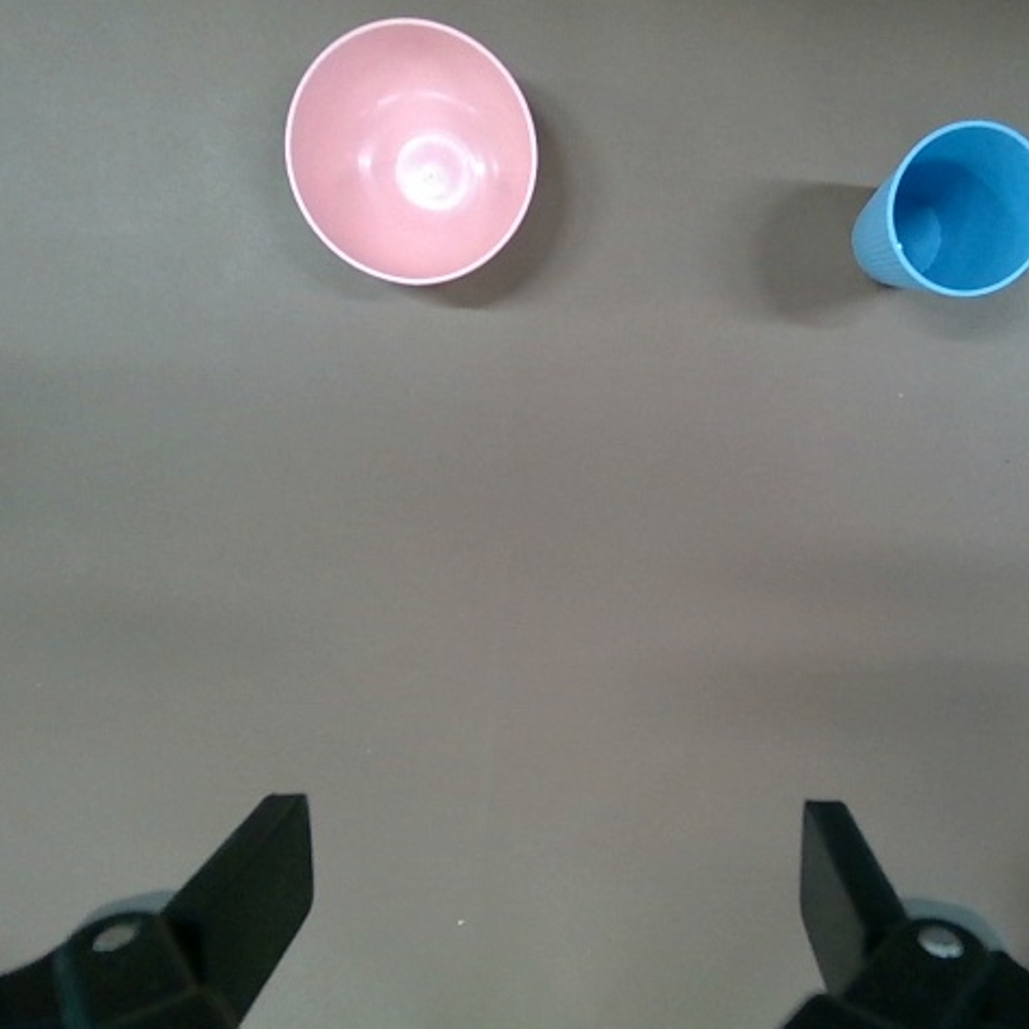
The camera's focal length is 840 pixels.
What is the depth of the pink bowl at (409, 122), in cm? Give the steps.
Real size ~ 13.6 cm
Opposite edges: (286, 152), (535, 152)
Apparent size = 535 - 286 = 249 px
Distance from the camera = focal length * real size / apparent size = 840 * 13.6 / 249 = 45.9 cm
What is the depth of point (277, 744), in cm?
56.6
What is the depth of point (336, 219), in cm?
47.3
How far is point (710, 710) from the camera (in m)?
0.563
